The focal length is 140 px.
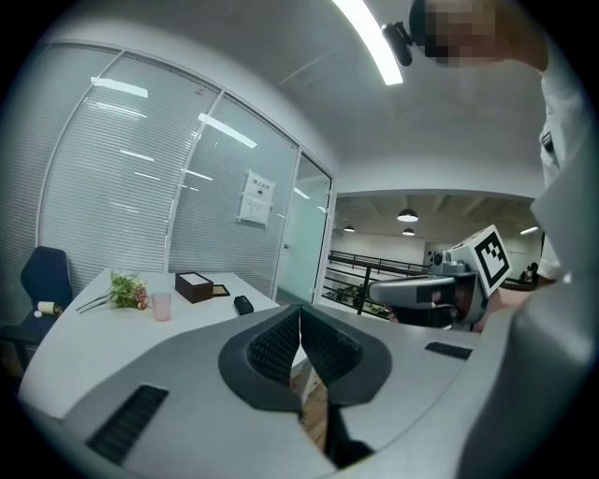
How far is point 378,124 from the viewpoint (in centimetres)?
184.3

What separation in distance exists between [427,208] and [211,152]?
507.0 centimetres

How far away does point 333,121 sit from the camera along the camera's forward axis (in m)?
2.02

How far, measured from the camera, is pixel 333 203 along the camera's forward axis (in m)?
2.49

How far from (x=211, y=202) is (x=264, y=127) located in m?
1.00

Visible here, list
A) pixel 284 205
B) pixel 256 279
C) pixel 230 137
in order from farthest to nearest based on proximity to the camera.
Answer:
pixel 284 205, pixel 256 279, pixel 230 137

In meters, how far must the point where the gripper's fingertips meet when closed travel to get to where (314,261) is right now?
2.24

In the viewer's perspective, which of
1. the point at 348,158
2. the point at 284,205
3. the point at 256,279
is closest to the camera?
the point at 256,279

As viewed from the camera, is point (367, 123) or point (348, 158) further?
point (348, 158)

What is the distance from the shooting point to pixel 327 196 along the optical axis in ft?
8.00

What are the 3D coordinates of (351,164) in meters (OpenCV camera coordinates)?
(1.035, -1.421, 2.474)

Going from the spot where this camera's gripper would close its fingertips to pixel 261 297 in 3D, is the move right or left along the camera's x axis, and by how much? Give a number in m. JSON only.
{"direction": "left", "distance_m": 0.235}

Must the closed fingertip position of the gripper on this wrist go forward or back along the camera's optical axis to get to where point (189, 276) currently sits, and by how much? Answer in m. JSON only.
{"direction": "forward", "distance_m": 0.561}

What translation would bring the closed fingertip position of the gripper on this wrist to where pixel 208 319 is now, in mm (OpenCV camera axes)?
(-383, 292, 371)

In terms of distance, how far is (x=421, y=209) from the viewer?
11.241 ft

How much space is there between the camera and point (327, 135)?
217.5 centimetres

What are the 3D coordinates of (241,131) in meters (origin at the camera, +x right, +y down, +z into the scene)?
(-0.537, -1.010, 1.111)

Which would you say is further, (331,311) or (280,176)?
(280,176)

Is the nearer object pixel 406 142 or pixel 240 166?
pixel 240 166

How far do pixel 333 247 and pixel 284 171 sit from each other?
3475mm

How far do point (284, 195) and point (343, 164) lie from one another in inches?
68.60

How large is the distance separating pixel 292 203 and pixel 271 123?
3.223 feet

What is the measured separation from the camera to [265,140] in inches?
51.88

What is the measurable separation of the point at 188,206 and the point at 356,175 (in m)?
2.57

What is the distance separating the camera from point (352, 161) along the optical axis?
97.45 inches

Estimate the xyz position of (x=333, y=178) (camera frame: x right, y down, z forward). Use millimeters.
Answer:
(652, -1085, 2445)

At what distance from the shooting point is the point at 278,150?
1462 millimetres
